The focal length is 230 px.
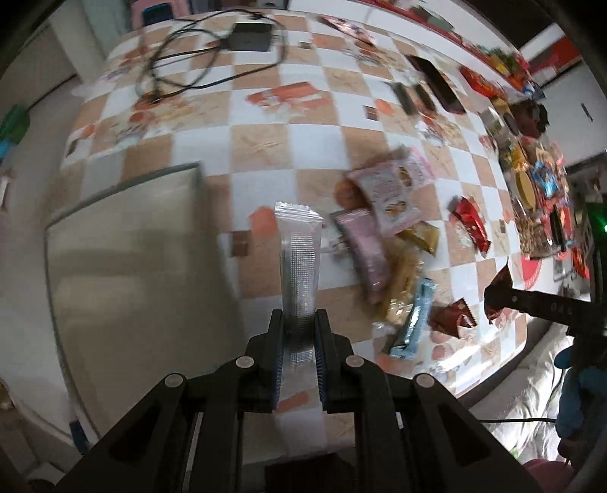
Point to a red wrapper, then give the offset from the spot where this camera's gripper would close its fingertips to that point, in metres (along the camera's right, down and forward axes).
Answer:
(470, 224), offset (0.254, -0.085, 0.143)

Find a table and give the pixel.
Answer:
(258, 140)

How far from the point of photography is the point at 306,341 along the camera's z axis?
116 mm

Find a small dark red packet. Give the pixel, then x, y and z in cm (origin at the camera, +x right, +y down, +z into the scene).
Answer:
[453, 316], at (19.2, 7.3, 23.8)

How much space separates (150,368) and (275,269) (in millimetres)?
169

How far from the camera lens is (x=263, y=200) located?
9.08 inches

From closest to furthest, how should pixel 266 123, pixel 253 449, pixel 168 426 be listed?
pixel 168 426 → pixel 253 449 → pixel 266 123

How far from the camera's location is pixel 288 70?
0.257m

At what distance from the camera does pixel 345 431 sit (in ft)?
0.714

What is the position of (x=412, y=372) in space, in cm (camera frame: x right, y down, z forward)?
(14.2, 14.3, 24.3)

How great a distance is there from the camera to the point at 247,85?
0.793 ft

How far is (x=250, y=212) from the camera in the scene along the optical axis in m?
0.227

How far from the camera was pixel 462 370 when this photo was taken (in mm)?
260

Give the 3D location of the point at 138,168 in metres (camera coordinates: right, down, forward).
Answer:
(-0.182, -0.101, 0.205)

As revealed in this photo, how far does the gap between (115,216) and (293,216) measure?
0.220 meters

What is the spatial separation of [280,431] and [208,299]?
165mm

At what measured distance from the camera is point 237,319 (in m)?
0.211

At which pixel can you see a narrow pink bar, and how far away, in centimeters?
(364,250), 24.2 centimeters

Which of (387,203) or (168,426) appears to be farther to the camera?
(387,203)

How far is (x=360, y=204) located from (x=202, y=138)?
196 millimetres

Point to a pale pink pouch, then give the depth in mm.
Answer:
[390, 193], 237 mm

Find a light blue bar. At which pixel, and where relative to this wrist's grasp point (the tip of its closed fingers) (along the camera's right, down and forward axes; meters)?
[415,314], offset (0.135, 0.030, 0.109)
